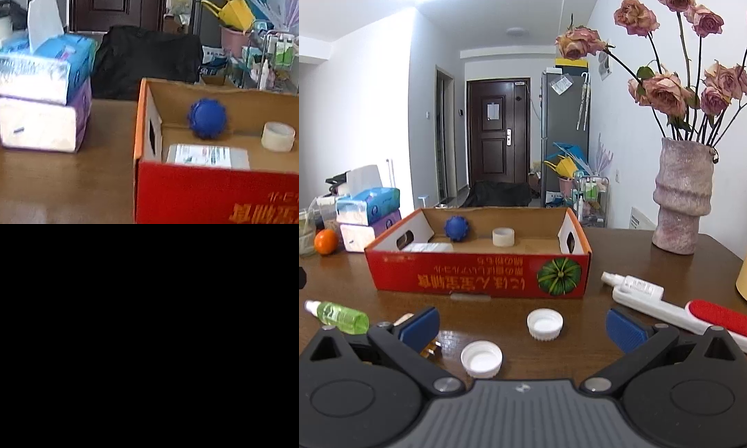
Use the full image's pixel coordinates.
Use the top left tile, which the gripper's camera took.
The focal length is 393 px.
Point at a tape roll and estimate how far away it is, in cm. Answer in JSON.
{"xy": [278, 136], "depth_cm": 50.0}
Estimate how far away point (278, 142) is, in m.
0.504
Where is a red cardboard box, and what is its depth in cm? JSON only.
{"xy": [278, 204], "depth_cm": 33.8}
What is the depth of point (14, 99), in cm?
44.4
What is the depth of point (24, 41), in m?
0.462
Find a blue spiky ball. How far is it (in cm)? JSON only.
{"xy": [207, 117], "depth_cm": 50.8}
